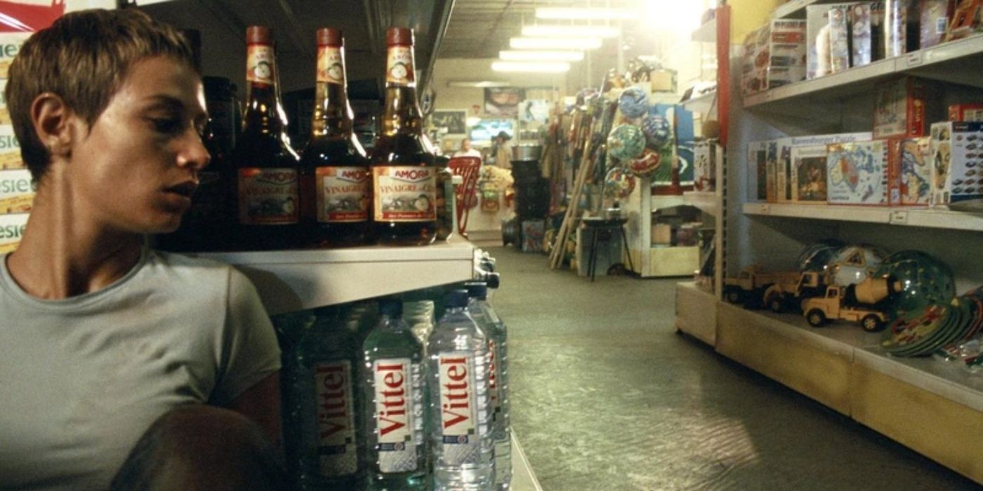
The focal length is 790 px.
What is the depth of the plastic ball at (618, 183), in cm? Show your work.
Endpoints: (604, 183), (636, 183)
Actual span ~ 31.1 cm
Span in the image = 636 - 604 = 32 px
Depth = focal length * actual span / span in the image = 790 * 31.1 / 32 = 767.8 cm
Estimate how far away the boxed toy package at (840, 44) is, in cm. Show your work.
Endpoints: (838, 6), (839, 72)
Actual span ~ 27.9 cm
Span in the image = sqrt((839 - 838)**2 + (72 - 6)**2) = 66 px
Depth = focal length * actual span / span in the image = 790 * 27.9 / 66 = 334.0 cm
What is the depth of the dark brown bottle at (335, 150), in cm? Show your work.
Endpoints: (334, 28), (334, 247)
Actual span ~ 34.9 cm
Span in the image = 247 - 28 = 219 px
Depth = focal length * actual span / span in the image = 790 * 34.9 / 219 = 125.9 cm
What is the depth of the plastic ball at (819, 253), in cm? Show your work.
Endpoints: (801, 271), (834, 238)
Actual span ~ 23.7 cm
Span in the image = sqrt((834 - 801)**2 + (271 - 238)**2) = 47 px
Depth = focal length * actual span / span in the image = 790 * 23.7 / 47 = 398.4 cm
